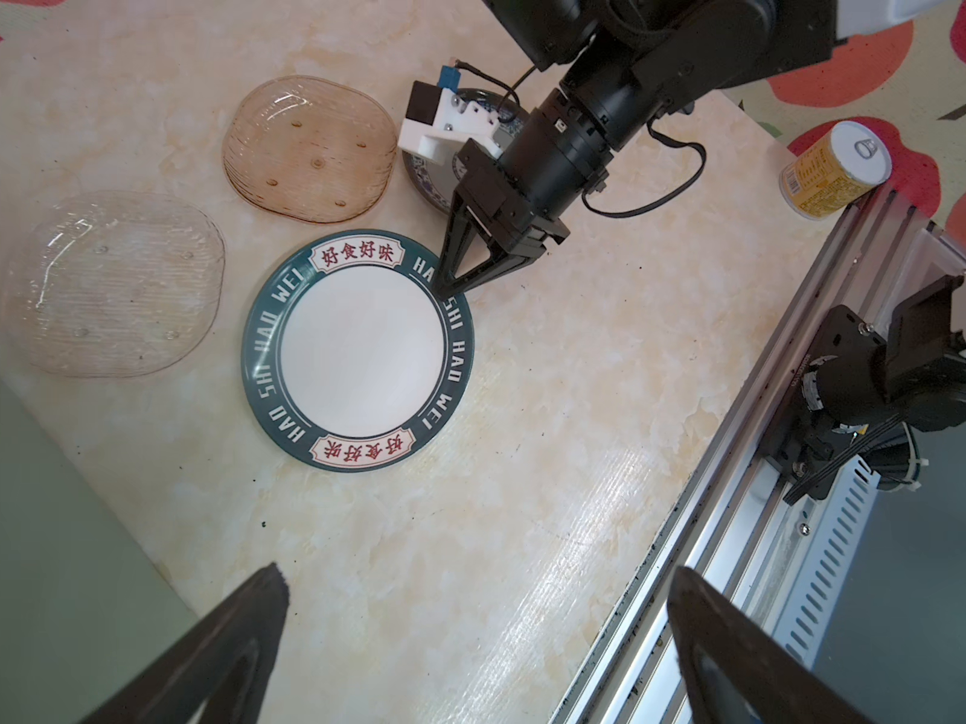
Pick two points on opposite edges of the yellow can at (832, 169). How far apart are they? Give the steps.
Actual span ~ 7.1 cm
Edge pixels: (811, 145), (857, 197)
Span in pixels = sqrt((857 - 811)**2 + (197 - 145)**2) = 69 px
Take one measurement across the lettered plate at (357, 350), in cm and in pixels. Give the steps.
Actual span ~ 18.6 cm
Edge pixels: (290, 257), (421, 446)
Span in pixels = sqrt((421 - 290)**2 + (446 - 257)**2) = 230 px
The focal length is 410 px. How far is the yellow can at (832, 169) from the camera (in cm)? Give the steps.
Distance = focal length * actual span / span in pixels = 410 * 7.1 / 69 = 42.2 cm
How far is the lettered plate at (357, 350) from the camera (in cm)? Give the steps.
Distance = focal length * actual span / span in pixels = 410 * 18.6 / 230 = 33.2 cm
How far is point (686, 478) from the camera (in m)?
0.364
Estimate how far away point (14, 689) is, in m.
0.242
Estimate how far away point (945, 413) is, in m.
0.303
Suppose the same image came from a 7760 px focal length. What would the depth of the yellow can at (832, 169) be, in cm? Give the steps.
Distance = focal length * actual span / span in pixels = 7760 * 7.1 / 69 = 798.5 cm
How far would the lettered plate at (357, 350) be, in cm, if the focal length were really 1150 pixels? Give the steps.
Distance = focal length * actual span / span in pixels = 1150 * 18.6 / 230 = 93.0 cm
